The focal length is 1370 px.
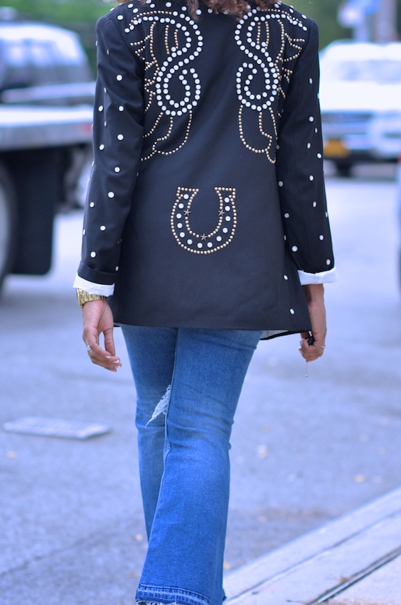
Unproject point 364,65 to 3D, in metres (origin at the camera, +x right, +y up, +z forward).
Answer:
(2.58, 3.72, 21.54)

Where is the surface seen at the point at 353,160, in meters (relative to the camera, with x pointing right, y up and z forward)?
(2.29, 2.12, 20.48)

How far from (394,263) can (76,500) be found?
7.42 metres

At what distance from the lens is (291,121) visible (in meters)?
3.15

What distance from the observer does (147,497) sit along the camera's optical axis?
329 centimetres

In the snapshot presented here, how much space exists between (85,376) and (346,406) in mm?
1397

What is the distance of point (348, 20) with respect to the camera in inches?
1233

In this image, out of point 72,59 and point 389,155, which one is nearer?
point 72,59

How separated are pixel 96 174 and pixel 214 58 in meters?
0.37

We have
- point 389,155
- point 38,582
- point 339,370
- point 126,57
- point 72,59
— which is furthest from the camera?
point 389,155

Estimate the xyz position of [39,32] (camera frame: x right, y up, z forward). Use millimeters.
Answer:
(-1829, 3063, 15526)

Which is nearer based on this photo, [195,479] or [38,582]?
[195,479]

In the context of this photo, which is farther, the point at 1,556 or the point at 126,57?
the point at 1,556

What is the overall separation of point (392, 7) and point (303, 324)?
111 ft

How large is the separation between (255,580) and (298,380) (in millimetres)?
3333

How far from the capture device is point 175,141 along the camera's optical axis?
3037mm

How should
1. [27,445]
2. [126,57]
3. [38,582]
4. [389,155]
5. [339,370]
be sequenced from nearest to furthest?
[126,57] → [38,582] → [27,445] → [339,370] → [389,155]

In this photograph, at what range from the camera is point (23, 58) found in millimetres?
14871

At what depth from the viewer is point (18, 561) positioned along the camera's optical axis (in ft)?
14.6

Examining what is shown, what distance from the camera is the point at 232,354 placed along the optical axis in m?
3.13

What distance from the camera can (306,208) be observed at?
3.14 metres

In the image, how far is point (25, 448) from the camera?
575cm

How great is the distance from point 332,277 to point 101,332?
1.88ft
